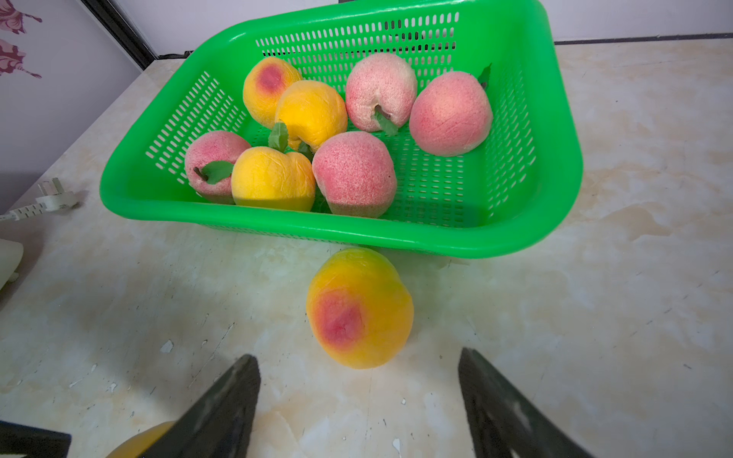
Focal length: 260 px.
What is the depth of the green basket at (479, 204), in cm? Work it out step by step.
Actual size ≈ 37.9 cm
Opposite edges: (130, 129), (574, 129)
Size in the image = 574 − 130 = 444 px
Depth = focal length × actual size / size in the image = 260 × 37.9 / 444 = 22.2 cm
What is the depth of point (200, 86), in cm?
31.1
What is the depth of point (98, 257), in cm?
32.4
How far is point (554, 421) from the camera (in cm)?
16.7
